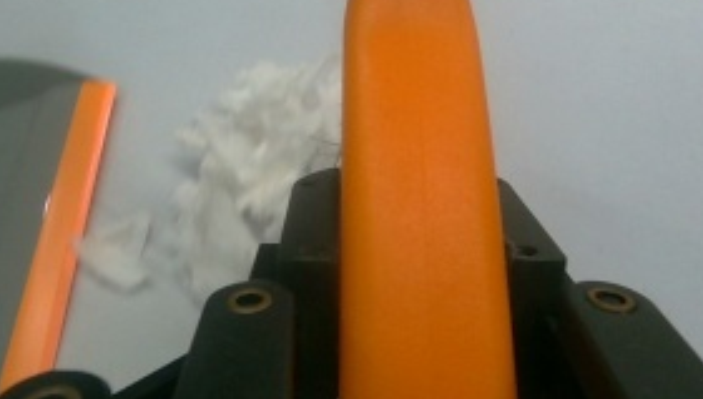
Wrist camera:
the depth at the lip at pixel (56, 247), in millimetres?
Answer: Around 243mm.
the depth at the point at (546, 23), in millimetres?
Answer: Around 298mm.
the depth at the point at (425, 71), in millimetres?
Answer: Around 89mm.
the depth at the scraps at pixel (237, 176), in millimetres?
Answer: Around 227mm.
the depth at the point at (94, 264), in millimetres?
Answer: Around 239mm.
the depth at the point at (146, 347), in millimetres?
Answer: Around 217mm.
